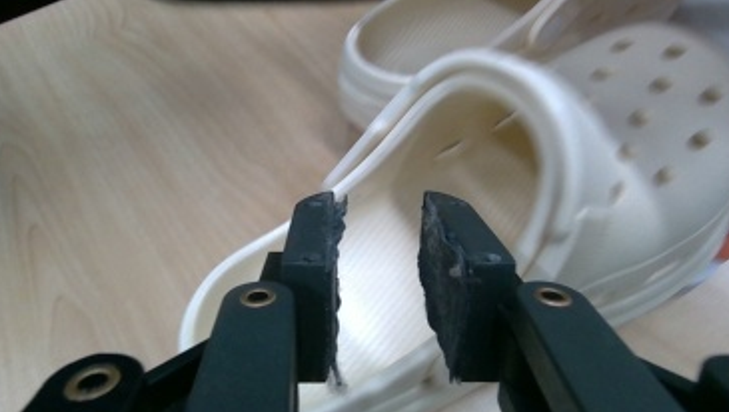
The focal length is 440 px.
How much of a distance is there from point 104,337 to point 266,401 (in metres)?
0.198

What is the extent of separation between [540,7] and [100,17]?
1.215ft

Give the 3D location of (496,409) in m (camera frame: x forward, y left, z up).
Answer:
(0.182, -0.055, -0.084)

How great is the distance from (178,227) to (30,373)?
0.319 feet

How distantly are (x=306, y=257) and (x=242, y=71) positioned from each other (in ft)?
0.913

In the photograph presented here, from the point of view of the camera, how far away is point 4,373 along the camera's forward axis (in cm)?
20.0

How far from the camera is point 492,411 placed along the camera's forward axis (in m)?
0.182

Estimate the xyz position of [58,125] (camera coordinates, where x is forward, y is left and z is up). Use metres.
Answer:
(0.300, 0.219, 0.058)

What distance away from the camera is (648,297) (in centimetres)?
19.0

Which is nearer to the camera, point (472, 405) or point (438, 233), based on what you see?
point (438, 233)

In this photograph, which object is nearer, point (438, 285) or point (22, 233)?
point (438, 285)

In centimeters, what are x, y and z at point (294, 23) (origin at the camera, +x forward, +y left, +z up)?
(35.5, 5.8, 15.1)

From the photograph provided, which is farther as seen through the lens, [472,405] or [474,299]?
[472,405]

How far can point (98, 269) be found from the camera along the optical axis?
230mm

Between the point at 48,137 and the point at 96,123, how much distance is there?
0.111ft

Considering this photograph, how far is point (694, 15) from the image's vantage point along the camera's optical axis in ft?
1.033

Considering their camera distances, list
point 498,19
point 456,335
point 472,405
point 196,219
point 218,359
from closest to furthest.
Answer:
1. point 218,359
2. point 456,335
3. point 472,405
4. point 196,219
5. point 498,19

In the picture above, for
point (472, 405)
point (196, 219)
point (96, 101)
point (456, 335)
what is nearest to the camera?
point (456, 335)

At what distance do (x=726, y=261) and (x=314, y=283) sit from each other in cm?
21.1

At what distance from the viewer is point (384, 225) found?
0.218 meters

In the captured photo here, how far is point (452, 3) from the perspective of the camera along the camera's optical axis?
274 millimetres

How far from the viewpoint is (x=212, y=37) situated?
0.351 m

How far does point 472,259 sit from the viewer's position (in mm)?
76
